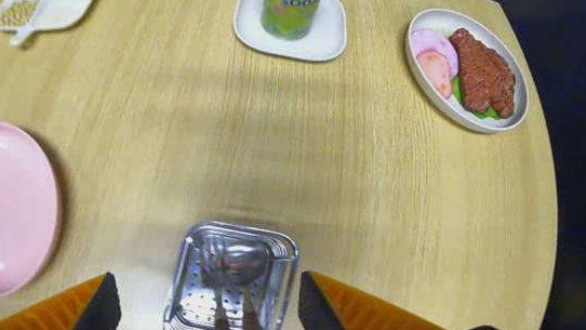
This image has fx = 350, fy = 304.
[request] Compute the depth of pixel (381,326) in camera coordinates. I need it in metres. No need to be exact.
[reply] 0.11 m
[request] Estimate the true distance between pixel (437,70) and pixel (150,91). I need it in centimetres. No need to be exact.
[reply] 33 cm
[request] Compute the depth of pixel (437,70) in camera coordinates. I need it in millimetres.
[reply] 394 mm
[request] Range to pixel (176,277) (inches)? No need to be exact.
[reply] 10 in
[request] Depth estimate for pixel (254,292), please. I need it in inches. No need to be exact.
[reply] 11 in
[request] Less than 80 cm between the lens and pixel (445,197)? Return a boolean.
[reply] true
